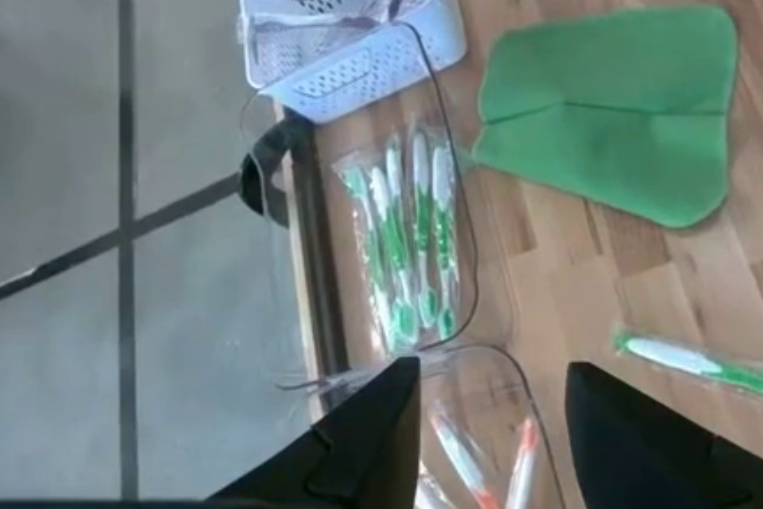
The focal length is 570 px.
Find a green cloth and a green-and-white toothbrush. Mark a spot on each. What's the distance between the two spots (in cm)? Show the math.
Green cloth: pixel (608, 85), depth: about 44.1 cm
Green-and-white toothbrush: pixel (419, 147), depth: about 49.9 cm
Offset across the image: about 15.3 cm
Depth offset = 49.9 - 44.1 = 5.8 cm
Distance = sqrt(offset across the image^2 + depth offset^2) = sqrt(15.3^2 + 5.8^2) = 16.4 cm
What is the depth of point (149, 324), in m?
1.82
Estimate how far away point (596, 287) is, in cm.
42.2
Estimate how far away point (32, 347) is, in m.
2.04
